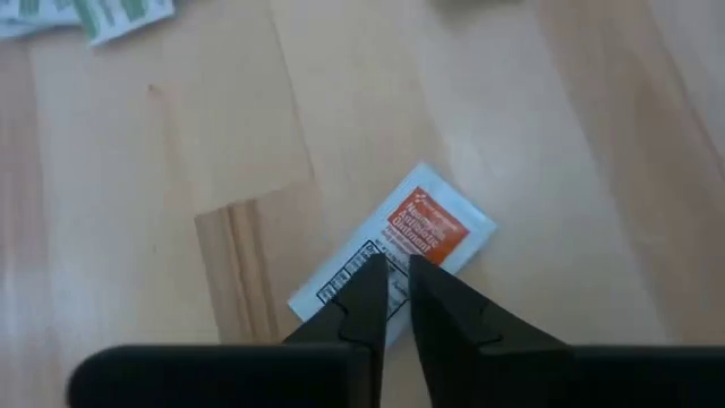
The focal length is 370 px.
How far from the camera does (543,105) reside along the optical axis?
0.409 ft

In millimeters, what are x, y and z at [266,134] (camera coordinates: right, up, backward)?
(-35, 25, -133)

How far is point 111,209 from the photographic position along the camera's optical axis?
5.31 inches

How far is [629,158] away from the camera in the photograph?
11.9cm

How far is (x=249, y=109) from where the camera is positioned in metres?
0.136

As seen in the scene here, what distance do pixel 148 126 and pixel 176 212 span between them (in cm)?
3.6

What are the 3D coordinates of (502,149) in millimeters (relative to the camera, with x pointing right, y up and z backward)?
(47, 18, -124)

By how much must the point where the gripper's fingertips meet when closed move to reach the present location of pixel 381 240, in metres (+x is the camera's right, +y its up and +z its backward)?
(-0.005, 0.006, -0.014)

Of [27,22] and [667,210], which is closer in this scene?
[667,210]

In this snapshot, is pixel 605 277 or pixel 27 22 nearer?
pixel 605 277

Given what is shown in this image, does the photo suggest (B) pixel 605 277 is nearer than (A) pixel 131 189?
Yes

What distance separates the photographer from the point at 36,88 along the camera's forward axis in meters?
0.147

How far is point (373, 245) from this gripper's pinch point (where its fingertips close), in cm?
1.6

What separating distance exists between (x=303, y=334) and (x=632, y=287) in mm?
106

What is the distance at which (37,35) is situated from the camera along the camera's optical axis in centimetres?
14.9

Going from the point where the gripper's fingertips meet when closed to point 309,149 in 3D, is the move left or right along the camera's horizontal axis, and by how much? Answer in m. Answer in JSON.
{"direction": "left", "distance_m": 0.029}

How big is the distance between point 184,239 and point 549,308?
12.4 cm

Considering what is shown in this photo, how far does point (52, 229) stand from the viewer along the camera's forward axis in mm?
136

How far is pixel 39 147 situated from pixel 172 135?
0.181 ft

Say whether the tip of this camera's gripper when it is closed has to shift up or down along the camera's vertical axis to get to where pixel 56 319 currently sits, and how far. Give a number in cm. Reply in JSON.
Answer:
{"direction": "down", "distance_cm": 2.3}

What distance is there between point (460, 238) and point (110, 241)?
0.124 m

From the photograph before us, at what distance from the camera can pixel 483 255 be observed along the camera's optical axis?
0.119m

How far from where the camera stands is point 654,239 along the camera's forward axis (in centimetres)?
11.4

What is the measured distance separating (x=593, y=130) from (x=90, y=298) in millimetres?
183

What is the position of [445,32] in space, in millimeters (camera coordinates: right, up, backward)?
(30, 61, -132)
